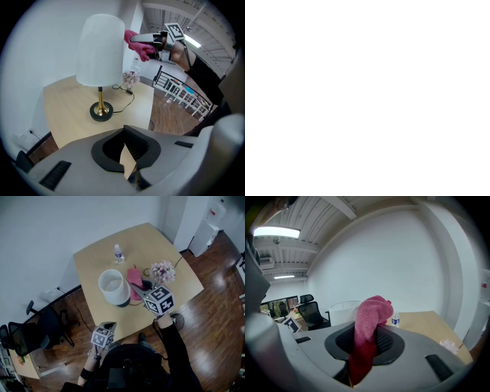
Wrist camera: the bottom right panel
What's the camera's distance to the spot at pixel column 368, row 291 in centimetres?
about 97.1cm

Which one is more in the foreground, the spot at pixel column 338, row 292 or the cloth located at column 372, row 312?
the cloth located at column 372, row 312

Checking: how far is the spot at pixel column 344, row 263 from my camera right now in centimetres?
about 112.0cm

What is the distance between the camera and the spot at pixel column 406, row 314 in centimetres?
about 67.5cm

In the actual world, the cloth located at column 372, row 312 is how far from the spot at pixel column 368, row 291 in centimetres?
about 87.9cm

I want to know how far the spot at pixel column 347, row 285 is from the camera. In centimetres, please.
about 115.9cm

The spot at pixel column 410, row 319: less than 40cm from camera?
no

